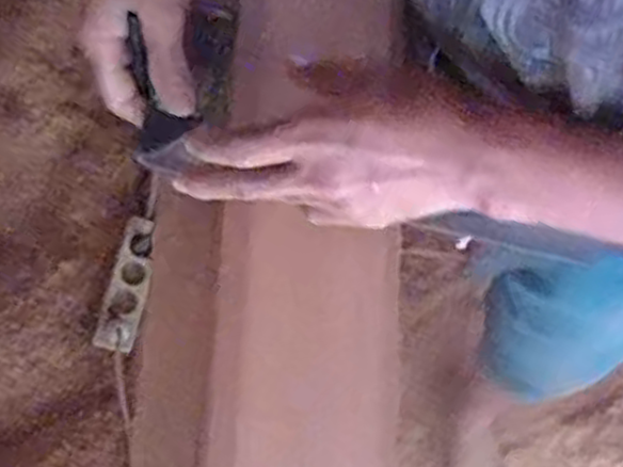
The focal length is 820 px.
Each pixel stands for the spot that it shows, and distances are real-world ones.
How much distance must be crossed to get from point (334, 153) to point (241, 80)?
0.145m

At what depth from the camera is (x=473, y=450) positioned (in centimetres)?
119.9

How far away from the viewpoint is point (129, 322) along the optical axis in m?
1.145

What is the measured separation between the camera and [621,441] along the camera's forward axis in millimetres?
1222

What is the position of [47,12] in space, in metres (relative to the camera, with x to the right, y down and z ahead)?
(-0.416, -0.349, 1.294)

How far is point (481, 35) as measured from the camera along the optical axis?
0.409m

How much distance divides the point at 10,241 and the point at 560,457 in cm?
88.1

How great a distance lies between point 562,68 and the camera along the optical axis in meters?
0.367

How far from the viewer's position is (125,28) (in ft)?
1.611

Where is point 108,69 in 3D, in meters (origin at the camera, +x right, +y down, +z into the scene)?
(-0.124, -0.100, 0.500)

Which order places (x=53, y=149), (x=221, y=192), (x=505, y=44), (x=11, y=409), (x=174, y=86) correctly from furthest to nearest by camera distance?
1. (x=53, y=149)
2. (x=11, y=409)
3. (x=174, y=86)
4. (x=221, y=192)
5. (x=505, y=44)

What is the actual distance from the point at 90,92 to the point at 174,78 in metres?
0.820

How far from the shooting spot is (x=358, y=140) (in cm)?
41.1

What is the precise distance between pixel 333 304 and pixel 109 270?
74.9 cm

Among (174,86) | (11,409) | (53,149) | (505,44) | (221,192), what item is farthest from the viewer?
(53,149)

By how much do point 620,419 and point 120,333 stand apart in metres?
0.755

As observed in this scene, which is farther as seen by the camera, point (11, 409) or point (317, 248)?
point (11, 409)

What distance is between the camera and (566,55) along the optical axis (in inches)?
13.86

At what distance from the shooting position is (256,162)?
42.4 centimetres

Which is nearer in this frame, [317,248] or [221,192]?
[221,192]

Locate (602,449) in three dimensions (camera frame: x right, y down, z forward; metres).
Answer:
(0.441, 0.328, 1.228)

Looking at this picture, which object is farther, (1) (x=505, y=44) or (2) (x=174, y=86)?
(2) (x=174, y=86)

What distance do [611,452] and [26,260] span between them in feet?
2.990
